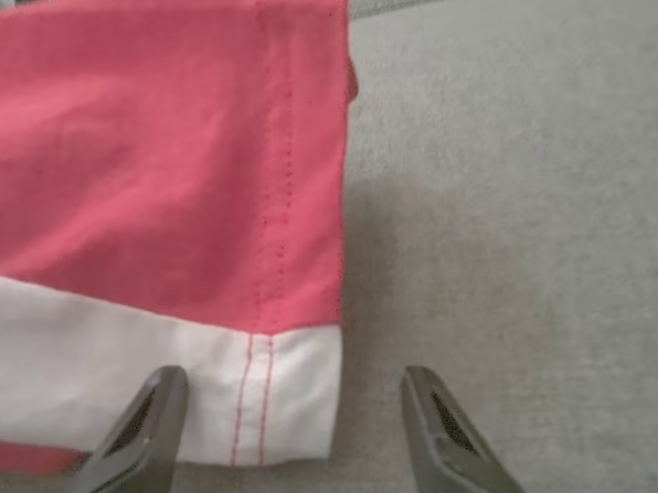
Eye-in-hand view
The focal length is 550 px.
[INFO] farther target (the surface at <396, 449>, the surface at <391, 206>): the surface at <391, 206>
[INFO] the surface at <149, 108> camera depth: 5.0 inches
[INFO] the surface at <409, 355> depth: 4.8 inches
[INFO] the surface at <500, 442> distance from viewpoint: 4.0 inches
